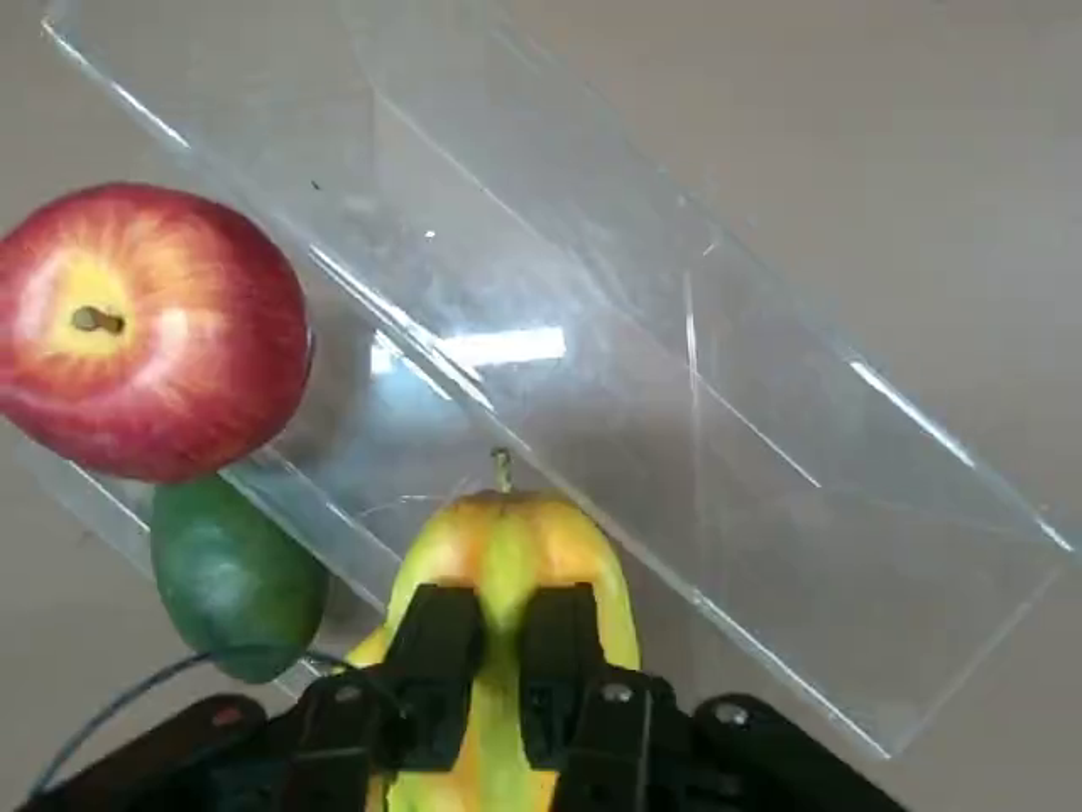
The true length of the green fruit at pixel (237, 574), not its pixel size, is 78 mm.
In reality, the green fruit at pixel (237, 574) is 52 mm wide.
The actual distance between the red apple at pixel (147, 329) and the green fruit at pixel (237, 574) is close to 113 mm.
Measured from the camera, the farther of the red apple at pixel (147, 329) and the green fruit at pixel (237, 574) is the green fruit.
